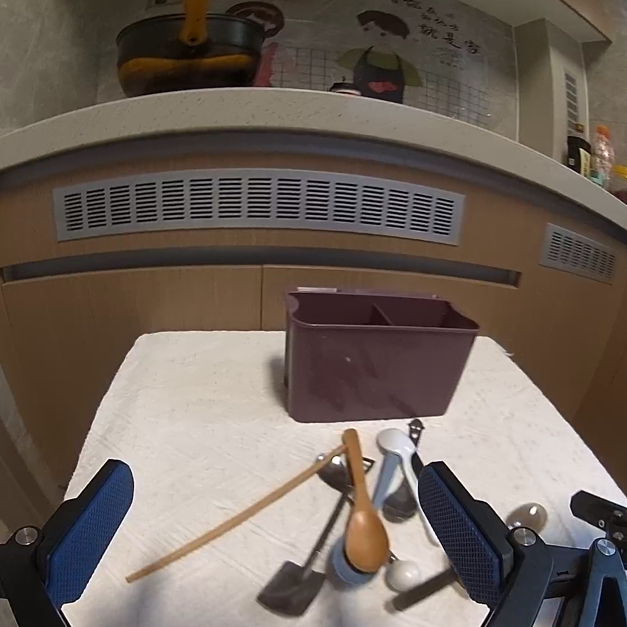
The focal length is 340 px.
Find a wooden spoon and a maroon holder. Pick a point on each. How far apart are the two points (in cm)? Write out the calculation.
Wooden spoon: at (368, 548), depth ≈ 19.7 cm
Maroon holder: at (364, 355), depth ≈ 28.9 cm
Gap in the image plane ≈ 13.1 cm
Depth gap = 28.9 - 19.7 = 9.2 cm
Straight-line distance = √(gap in the image plane² + depth gap²) = √(13.1² + 9.2²) = 16.0 cm
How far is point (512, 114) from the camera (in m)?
0.731
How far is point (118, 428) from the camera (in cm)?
29.8
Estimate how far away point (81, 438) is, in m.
0.604
